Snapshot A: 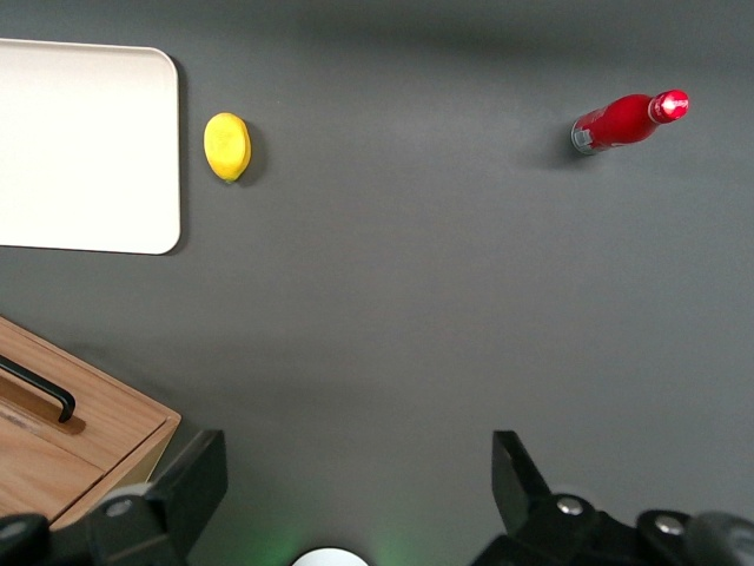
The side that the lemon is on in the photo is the left.
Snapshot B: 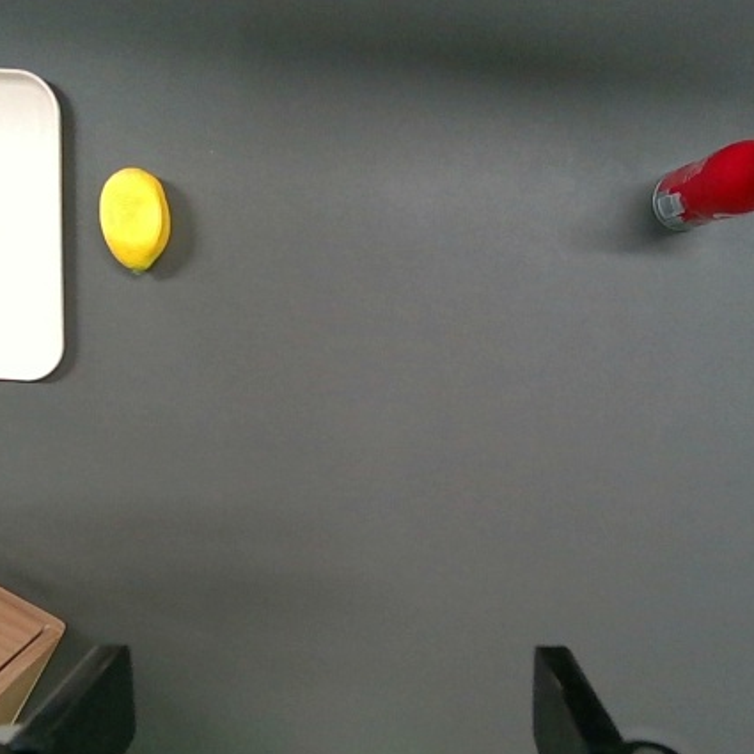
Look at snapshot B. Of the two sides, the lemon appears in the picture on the left.
